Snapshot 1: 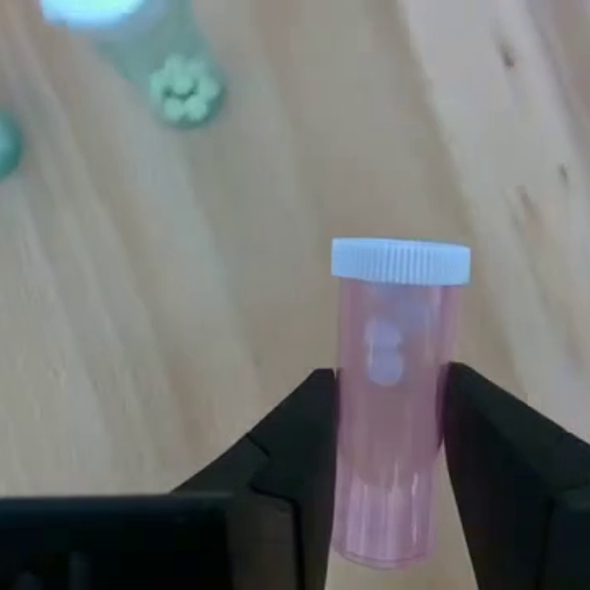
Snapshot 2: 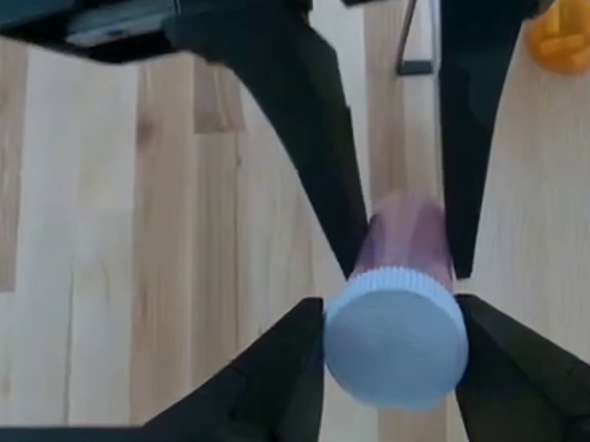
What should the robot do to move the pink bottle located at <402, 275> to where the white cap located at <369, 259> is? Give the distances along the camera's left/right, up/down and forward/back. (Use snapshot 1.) Left: 0.5cm, then up: 0.3cm, then forward: 0.2cm
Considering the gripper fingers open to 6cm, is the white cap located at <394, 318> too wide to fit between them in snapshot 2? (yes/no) No
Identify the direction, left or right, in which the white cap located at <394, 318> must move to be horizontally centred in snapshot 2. Left
